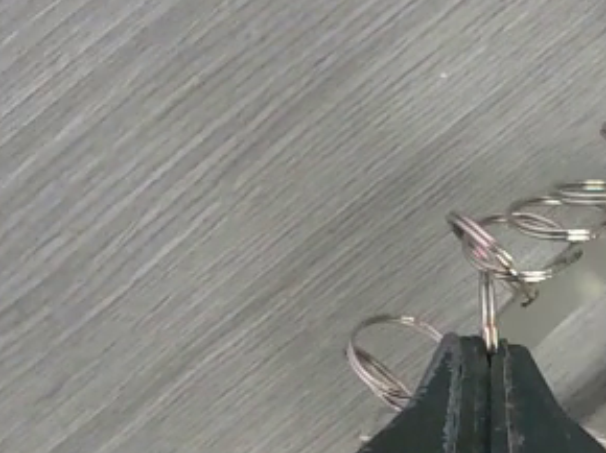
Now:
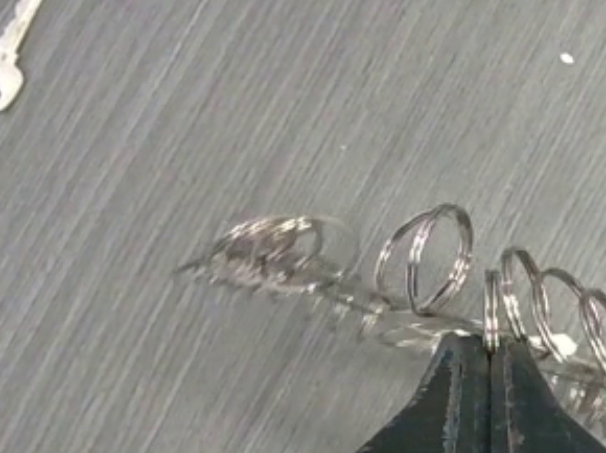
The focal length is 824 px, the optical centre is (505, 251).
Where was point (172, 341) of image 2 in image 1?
[168, 209]
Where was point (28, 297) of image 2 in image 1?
[23, 90]
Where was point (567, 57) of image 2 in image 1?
out of view
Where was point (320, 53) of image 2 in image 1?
out of view
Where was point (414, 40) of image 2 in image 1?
out of view
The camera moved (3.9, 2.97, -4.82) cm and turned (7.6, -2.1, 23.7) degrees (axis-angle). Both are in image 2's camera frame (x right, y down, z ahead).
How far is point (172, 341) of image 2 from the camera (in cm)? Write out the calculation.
Same point in image 1: (168, 209)
Lens distortion: small
With the camera's turn undone = (168, 209) rotated by (-7.6, 2.1, -23.7) degrees = (232, 448)
Parallax in y = 448 - 341 = 107 px
Pixels from centre = 448 - 251 = 197 px
Depth = (focal length · move down - pixels from centre · move ahead) / parallax = (824 · 2.97 - 197 · (-4.82)) / 107 = (2447.28 - (-949.54)) / 107 = 3396.82 / 107 = 31.7 cm
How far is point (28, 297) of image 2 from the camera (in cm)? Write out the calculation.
Same point in image 1: (23, 90)
Lens distortion: too large to triangulate
Depth by eye ≈ 31.9 cm
